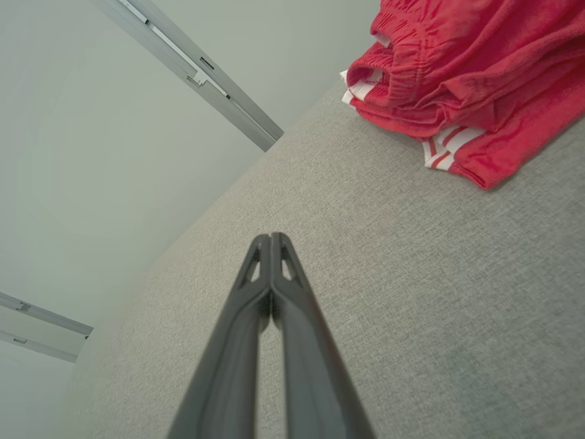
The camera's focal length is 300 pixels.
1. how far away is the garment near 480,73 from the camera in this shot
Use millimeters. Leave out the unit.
165
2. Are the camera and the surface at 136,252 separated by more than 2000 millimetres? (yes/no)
no
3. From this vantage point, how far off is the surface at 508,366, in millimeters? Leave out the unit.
143
